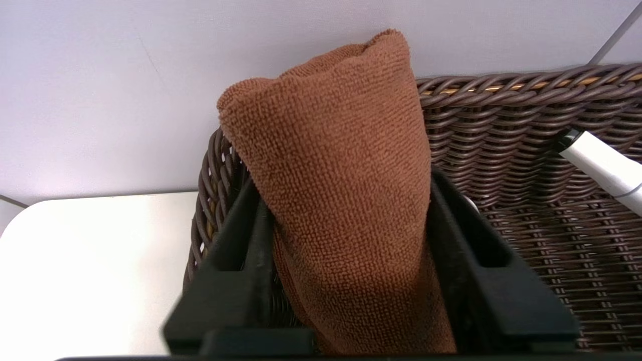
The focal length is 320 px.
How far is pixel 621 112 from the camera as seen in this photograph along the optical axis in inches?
6.04

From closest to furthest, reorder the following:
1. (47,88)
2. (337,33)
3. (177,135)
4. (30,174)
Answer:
(337,33)
(47,88)
(177,135)
(30,174)

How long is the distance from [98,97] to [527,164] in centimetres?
23.8

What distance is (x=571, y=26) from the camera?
0.430 feet

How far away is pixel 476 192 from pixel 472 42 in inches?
4.12

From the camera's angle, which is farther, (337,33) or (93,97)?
(93,97)

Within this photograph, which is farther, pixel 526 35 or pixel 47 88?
pixel 47 88

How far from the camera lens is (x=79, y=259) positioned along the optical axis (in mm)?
242

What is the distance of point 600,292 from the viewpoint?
19.1cm

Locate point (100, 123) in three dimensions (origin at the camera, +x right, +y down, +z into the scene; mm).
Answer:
(-124, -32, 183)

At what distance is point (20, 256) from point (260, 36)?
26.5 centimetres

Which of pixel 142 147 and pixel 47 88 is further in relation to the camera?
pixel 142 147

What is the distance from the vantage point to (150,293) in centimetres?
22.5

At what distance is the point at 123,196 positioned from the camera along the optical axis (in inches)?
10.35

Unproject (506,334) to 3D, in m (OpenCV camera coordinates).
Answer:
(0.036, 0.030, 0.062)

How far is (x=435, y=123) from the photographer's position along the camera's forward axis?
6.18 inches

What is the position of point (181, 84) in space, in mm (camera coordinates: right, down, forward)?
(-67, -46, 157)

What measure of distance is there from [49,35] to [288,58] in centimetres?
9.8

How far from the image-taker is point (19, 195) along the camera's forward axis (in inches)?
10.33

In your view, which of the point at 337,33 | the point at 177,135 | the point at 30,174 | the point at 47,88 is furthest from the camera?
the point at 30,174

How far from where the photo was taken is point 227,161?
142mm

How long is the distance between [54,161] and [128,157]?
0.051 metres

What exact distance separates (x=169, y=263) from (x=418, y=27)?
218mm
